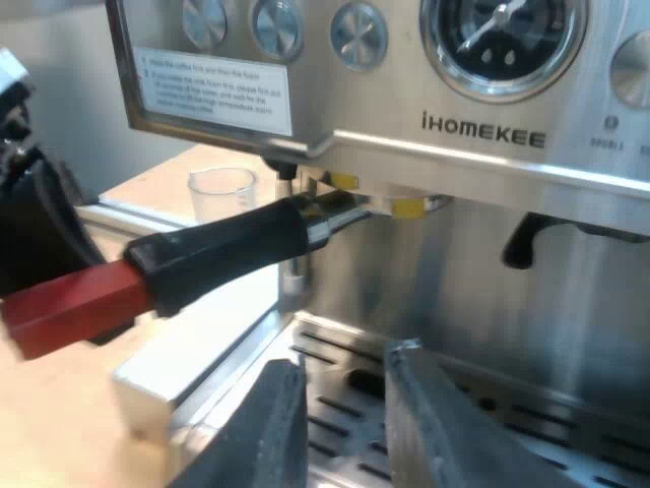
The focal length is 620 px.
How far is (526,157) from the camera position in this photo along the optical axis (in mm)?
194

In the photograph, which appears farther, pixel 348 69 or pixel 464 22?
pixel 348 69

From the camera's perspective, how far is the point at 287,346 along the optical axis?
402mm

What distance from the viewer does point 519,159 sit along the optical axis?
0.641ft

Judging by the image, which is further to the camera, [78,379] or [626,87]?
[78,379]

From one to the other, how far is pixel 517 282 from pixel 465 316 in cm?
4.1

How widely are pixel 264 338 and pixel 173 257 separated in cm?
16.9

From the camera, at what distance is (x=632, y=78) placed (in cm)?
17.0

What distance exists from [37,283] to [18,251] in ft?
0.049

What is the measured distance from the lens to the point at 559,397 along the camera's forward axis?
0.361 m

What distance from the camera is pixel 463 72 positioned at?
0.190 meters

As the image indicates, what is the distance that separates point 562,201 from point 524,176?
0.014m

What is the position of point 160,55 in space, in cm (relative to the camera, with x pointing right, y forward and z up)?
(-6.6, 24.0, 7.7)

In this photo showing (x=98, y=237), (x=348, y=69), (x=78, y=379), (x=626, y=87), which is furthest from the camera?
(x=98, y=237)

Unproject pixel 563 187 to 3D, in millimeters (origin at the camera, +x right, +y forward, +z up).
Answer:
(71, 193, 21)

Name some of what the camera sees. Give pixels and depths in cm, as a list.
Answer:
- table [152, 178]: 75.1 cm
- handle [223, 249]: 27.1 cm

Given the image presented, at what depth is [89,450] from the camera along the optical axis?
1.327ft

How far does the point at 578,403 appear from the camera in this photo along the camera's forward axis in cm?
35.7
